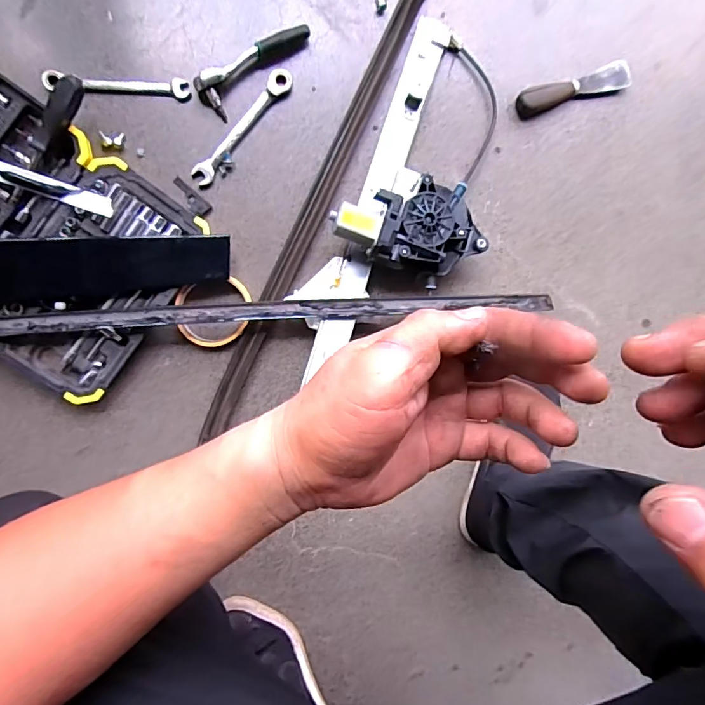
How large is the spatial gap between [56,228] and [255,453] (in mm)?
443

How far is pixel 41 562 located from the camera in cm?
21.4

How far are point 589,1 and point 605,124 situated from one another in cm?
16.3

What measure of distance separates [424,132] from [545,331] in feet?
1.570

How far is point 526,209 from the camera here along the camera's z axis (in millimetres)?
628

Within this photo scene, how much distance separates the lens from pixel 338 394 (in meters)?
0.200

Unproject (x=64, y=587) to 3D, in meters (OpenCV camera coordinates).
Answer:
(-0.132, 0.107, 0.211)

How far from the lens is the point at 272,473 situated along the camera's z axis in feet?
0.724

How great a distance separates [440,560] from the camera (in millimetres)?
652

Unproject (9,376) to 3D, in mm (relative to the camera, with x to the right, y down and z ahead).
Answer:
(-405, 29, 544)

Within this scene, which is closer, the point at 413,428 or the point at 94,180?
the point at 413,428

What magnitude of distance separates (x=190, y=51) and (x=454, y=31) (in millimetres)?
323

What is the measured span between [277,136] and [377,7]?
0.202 meters

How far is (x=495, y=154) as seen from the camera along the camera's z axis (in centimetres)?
61.3

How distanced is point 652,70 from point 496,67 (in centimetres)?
23.3

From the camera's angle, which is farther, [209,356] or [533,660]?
[533,660]

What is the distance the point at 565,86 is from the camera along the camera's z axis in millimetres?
601

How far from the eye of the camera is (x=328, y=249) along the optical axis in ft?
1.952

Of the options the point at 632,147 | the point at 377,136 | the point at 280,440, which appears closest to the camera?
the point at 280,440

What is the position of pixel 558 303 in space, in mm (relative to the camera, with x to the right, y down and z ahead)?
(287, -68, 642)

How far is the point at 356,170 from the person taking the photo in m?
0.591

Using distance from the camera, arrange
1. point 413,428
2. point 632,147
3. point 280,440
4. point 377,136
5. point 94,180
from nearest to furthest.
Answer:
point 280,440, point 413,428, point 94,180, point 377,136, point 632,147

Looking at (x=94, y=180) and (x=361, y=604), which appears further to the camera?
(x=361, y=604)
